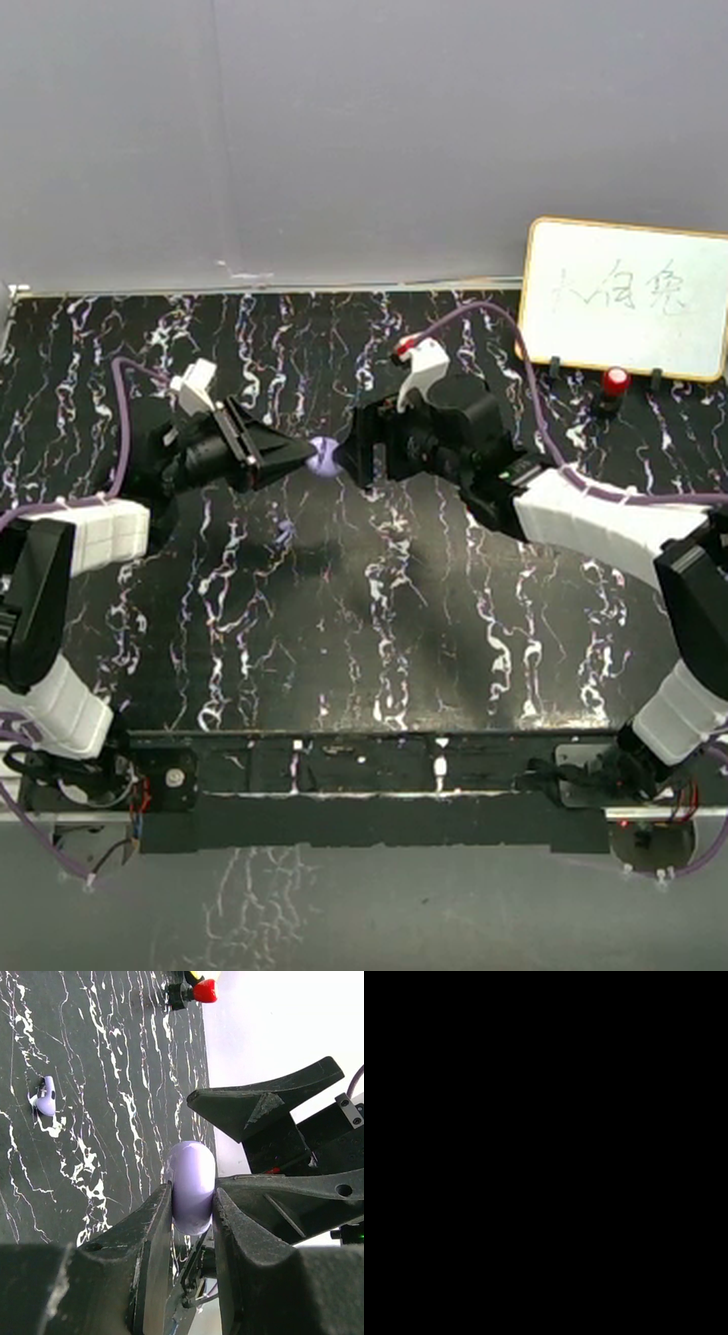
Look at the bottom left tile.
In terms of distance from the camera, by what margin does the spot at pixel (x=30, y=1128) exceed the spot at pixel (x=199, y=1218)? Looks like 9.2 cm.
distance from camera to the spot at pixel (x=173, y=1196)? Approximately 14.2 cm.
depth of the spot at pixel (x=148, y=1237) I'd estimate 8.5 cm.
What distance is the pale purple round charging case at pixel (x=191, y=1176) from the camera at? Looks like 13.8 cm.
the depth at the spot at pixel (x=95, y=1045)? About 30.8 cm.
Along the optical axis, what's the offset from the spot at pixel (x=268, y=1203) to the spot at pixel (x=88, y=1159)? 11.4 cm farther.
